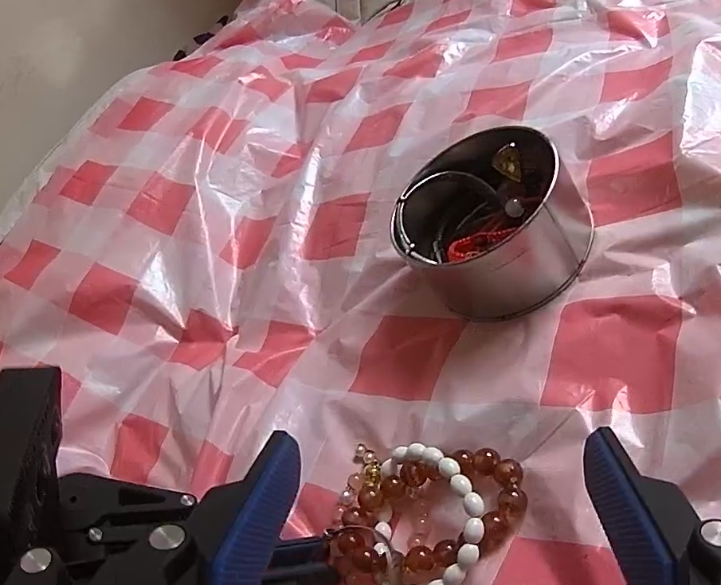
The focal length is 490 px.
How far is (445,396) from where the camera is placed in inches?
8.70

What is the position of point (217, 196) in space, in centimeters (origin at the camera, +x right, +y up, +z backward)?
(-14.2, 9.4, -46.0)

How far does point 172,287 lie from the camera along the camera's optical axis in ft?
1.367

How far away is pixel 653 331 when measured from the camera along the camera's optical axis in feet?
0.571

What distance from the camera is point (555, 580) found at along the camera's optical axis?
5.42 inches

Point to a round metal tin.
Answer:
(491, 224)

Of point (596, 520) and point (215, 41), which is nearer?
point (596, 520)

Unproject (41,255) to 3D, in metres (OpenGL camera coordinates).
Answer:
(-0.329, 0.041, -0.421)

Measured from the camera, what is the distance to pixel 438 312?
0.873 feet

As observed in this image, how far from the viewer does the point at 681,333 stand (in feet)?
0.533

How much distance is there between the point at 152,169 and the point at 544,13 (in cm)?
42.6

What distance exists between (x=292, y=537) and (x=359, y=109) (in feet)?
1.249

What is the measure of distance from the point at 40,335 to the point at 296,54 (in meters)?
0.500

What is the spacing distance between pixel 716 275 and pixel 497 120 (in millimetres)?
208

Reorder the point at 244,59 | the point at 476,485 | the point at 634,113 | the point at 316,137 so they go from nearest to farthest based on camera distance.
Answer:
the point at 476,485, the point at 634,113, the point at 316,137, the point at 244,59

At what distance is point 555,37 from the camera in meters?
0.372

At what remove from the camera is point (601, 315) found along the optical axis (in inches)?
7.67

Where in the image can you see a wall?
[1, 60]

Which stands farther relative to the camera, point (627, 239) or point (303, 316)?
point (303, 316)
